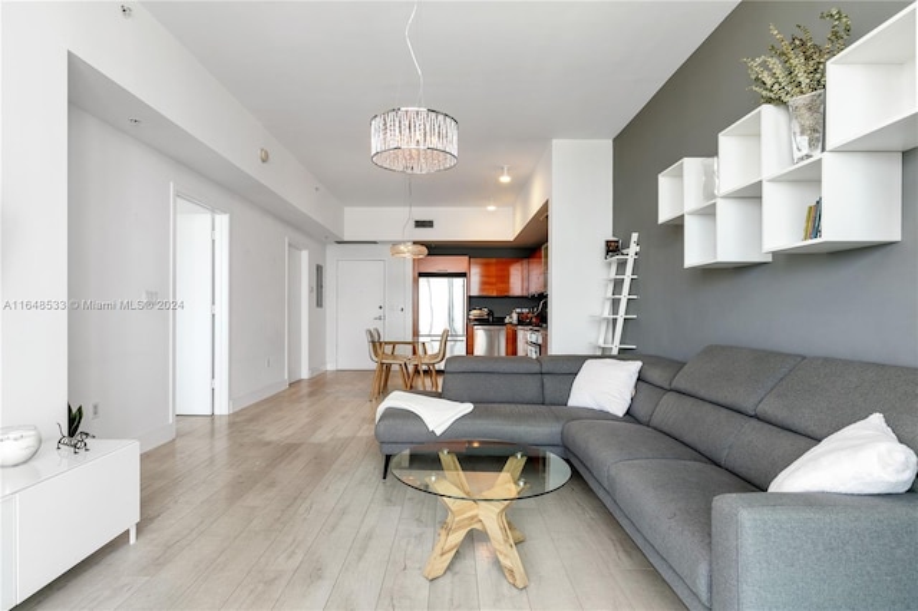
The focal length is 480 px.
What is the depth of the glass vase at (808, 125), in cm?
197.8
